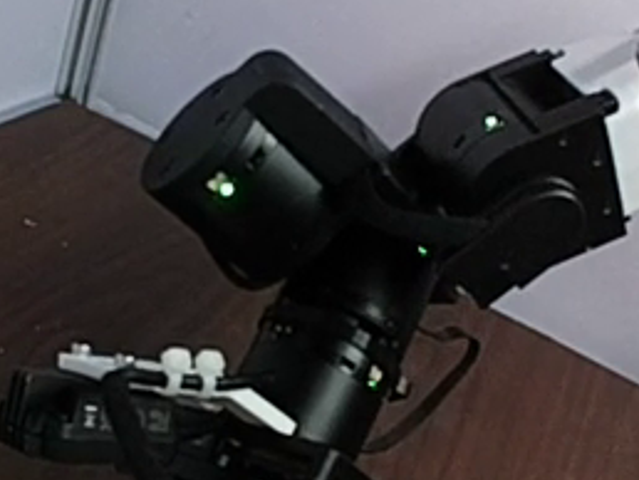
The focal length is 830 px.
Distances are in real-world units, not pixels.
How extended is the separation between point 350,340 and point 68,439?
12.0cm

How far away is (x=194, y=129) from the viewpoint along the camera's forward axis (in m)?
0.295

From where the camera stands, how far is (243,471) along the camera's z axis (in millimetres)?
278

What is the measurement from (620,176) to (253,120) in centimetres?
13.7

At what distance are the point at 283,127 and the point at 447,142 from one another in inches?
2.56

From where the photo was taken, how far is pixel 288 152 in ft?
0.948

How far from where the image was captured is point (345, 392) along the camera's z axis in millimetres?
301

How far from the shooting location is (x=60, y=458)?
22.3cm

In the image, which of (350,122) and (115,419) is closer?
(115,419)

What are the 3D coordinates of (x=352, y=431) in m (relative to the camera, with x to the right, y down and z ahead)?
(0.013, 0.071, 0.302)

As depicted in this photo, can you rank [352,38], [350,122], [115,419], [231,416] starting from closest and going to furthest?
[115,419] < [231,416] < [350,122] < [352,38]

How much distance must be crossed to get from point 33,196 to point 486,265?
452 millimetres

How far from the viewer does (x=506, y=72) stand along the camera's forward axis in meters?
0.327

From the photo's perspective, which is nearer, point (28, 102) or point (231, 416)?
point (231, 416)

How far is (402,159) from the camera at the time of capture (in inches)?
13.16

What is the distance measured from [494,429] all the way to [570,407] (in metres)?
0.096

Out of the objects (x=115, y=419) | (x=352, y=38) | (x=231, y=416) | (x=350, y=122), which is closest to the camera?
(x=115, y=419)

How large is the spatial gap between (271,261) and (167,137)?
6.3 centimetres

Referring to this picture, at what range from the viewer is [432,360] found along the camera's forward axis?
0.626m

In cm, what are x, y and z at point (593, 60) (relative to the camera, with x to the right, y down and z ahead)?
(10.8, -7.1, 31.3)

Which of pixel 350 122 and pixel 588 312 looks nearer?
pixel 350 122

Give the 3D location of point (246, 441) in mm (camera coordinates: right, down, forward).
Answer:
(-25, 69, 279)

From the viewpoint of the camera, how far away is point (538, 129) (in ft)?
0.942
